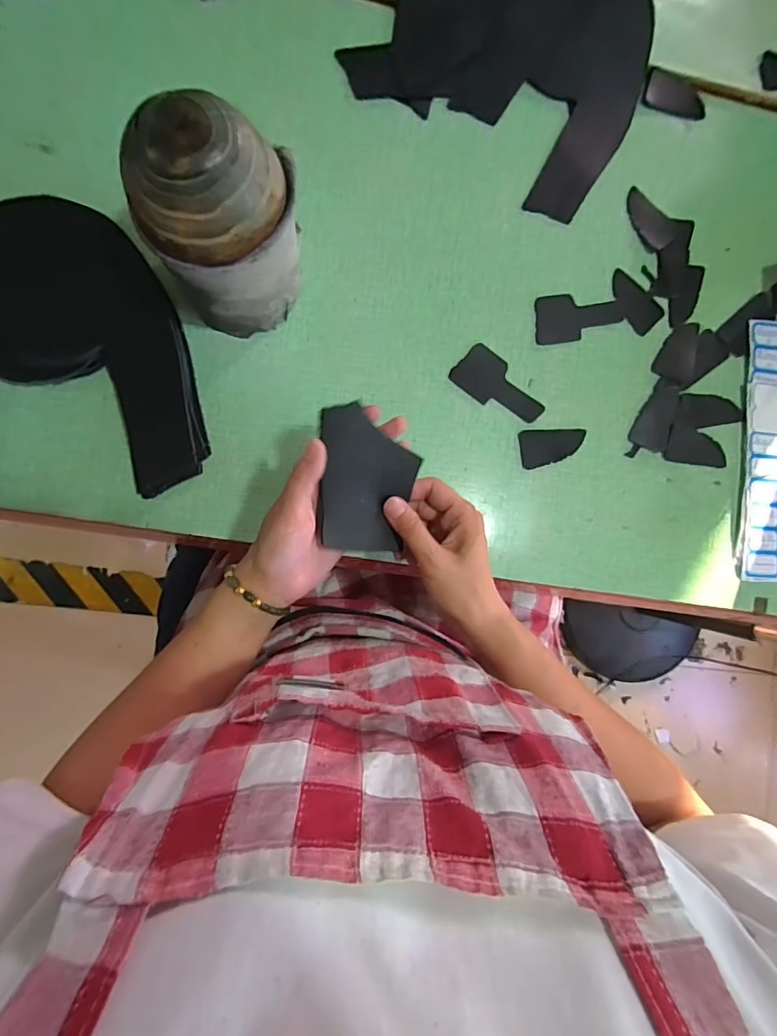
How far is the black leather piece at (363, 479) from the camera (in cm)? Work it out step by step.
Edge pixels: (359, 403), (359, 555)
Actual size ≈ 11.5 cm
Size in pixels = 555 − 403 = 152 px
Focal length ≈ 480 px
Distance = focal length × actual size ÷ size in pixels = 480 × 11.5 ÷ 152 = 36.3 cm
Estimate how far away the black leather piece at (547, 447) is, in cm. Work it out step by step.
Edge pixels: (517, 440), (584, 439)
Actual size ≈ 6.4 cm
Size in pixels = √((584 − 517)² + (440 − 439)²) = 67 px
Distance = focal length × actual size ÷ size in pixels = 480 × 6.4 ÷ 67 = 45.9 cm
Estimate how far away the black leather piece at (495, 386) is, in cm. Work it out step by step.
Edge pixels: (460, 359), (537, 419)
Actual size ≈ 9.2 cm
Size in pixels = √((537 − 460)² + (419 − 359)²) = 98 px
Distance = focal length × actual size ÷ size in pixels = 480 × 9.2 ÷ 98 = 45.1 cm
